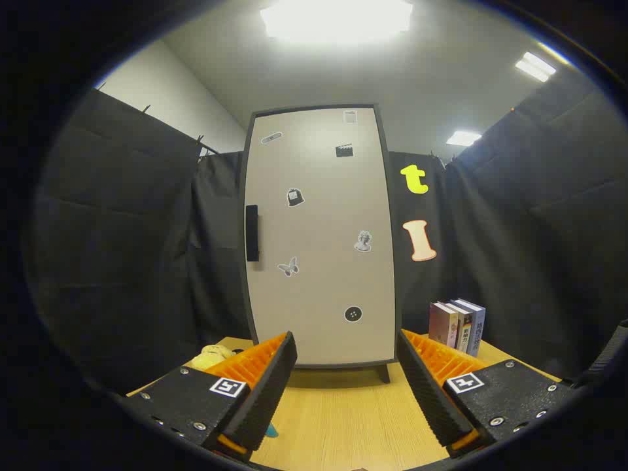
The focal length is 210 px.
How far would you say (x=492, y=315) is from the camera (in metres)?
0.669

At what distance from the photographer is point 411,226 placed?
45.89 inches

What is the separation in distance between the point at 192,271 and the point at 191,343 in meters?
0.500

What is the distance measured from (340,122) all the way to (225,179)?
1153 mm

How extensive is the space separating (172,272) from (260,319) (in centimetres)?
92.0

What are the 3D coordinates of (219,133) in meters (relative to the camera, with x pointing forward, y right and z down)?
(2.041, -1.140, -1.333)

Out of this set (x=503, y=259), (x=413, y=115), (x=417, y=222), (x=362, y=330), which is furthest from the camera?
(x=413, y=115)

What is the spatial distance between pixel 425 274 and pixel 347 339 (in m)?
0.893

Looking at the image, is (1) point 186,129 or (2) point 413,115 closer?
(1) point 186,129

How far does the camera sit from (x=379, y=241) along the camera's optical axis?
1.363 ft

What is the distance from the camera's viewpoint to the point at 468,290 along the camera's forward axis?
873 millimetres

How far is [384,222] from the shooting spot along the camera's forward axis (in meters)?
0.421

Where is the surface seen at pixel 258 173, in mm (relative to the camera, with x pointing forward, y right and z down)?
(477, -134, -166)

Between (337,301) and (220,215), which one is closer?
(337,301)

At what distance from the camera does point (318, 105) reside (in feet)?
1.634

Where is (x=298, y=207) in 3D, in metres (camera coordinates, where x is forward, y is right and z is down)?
(0.448, -0.033, -0.069)

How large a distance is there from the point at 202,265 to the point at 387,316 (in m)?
1.116

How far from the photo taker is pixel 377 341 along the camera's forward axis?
0.377 metres

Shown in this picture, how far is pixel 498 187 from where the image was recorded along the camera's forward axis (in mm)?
754

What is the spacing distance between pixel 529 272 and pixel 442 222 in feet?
2.215

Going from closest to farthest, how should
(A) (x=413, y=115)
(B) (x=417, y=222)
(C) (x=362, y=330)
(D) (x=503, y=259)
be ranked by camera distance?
1. (C) (x=362, y=330)
2. (D) (x=503, y=259)
3. (B) (x=417, y=222)
4. (A) (x=413, y=115)

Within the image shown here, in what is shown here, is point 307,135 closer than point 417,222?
Yes

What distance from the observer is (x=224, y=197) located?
1332 millimetres
